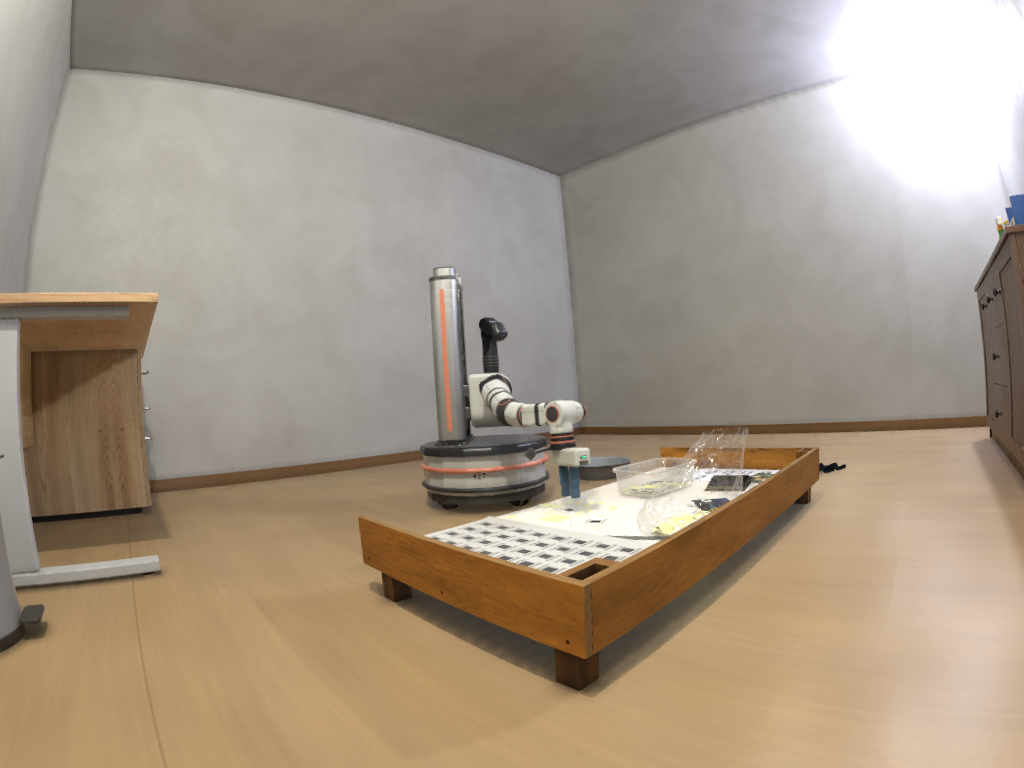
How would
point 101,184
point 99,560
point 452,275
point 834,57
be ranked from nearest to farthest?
point 99,560, point 452,275, point 101,184, point 834,57

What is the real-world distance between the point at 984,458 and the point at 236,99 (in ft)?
14.661

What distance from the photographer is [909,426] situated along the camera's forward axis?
8.430ft

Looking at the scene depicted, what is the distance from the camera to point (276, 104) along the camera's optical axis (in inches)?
109.73

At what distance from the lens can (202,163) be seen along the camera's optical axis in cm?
247.1

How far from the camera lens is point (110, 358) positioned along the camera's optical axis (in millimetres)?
1680

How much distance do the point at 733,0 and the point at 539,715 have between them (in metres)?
3.207

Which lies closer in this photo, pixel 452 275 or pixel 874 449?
pixel 452 275

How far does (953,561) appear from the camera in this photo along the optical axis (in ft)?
2.406

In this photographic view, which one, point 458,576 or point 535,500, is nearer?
point 458,576

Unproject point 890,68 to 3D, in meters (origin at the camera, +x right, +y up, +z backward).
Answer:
(2.635, 2.196, -2.368)

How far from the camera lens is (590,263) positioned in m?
4.482

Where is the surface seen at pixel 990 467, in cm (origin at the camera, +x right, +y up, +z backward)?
(183.5, -32.0, -132.4)

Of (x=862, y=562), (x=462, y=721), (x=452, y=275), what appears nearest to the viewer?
(x=462, y=721)

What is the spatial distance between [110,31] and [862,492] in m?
4.066

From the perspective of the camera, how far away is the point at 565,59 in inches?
109.13

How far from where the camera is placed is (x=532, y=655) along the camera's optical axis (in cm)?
72.6

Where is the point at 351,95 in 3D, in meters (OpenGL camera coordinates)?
(-1.090, 1.960, -2.964)

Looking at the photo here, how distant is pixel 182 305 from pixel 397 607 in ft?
7.730

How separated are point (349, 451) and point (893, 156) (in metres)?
4.118

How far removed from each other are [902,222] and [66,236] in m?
4.987

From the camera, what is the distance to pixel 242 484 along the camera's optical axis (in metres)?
2.565

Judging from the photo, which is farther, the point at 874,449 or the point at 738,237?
the point at 738,237
